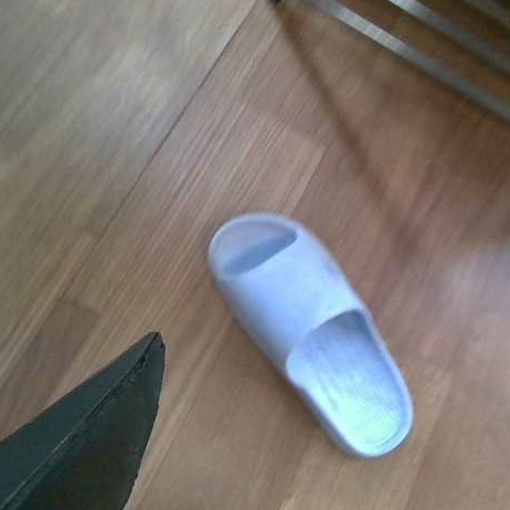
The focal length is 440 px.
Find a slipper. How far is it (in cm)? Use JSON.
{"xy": [283, 284], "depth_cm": 35.0}
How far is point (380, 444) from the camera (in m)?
0.373
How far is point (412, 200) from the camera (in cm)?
45.7
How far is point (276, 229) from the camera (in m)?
0.397
